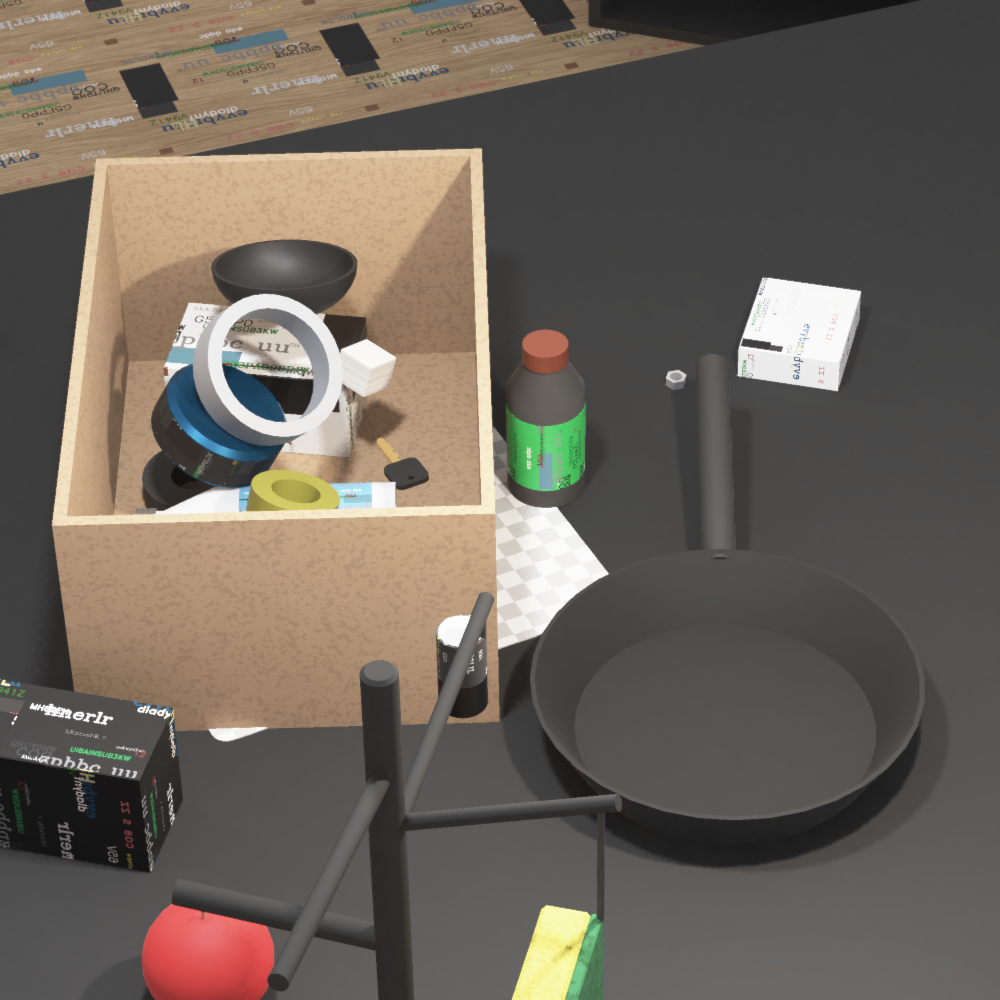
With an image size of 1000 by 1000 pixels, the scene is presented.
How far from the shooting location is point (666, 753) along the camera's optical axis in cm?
202.2

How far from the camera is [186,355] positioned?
2.228 meters

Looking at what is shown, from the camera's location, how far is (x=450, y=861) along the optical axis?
1961mm

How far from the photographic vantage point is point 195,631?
1996 mm

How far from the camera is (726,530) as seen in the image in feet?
6.940

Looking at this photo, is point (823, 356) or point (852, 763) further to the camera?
point (823, 356)

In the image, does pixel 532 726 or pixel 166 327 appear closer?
pixel 532 726

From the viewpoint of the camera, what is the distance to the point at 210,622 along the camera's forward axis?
6.534 ft

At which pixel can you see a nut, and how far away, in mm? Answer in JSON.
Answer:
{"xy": [676, 380], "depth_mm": 2299}

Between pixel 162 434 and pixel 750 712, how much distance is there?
418 millimetres

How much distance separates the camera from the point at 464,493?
2.215 meters

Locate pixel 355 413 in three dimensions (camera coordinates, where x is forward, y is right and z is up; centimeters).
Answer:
(225.1, -9.8, 5.9)

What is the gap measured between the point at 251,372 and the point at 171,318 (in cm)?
12.1

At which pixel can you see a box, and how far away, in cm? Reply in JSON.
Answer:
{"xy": [799, 334], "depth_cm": 230.5}

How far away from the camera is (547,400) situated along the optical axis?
7.057 feet

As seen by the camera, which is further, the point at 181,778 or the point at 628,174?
the point at 628,174

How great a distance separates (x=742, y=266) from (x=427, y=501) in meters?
0.348

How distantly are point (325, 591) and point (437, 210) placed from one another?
379mm

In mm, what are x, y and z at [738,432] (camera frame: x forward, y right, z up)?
(2265, 163, 46)
